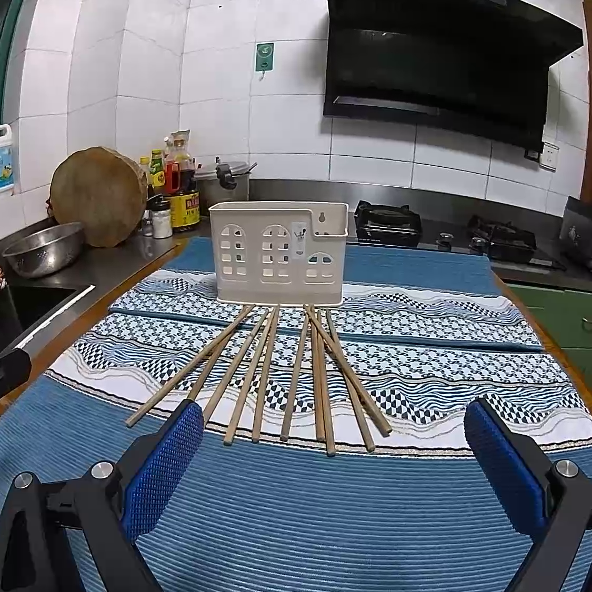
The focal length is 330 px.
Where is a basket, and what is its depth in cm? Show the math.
Pixel: (275, 251)
Endpoints: (213, 251), (344, 254)
Size in pixels = sqrt((344 - 213)**2 + (254 - 251)**2) = 131 px
Real size ~ 18.8 cm
Depth = focal length * real size / size in pixels = 330 * 18.8 / 131 = 47.4 cm
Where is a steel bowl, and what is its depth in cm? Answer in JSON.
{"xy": [59, 241], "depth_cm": 57.7}
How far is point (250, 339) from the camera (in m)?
0.388
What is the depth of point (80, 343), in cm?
35.2
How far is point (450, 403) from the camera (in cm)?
31.2
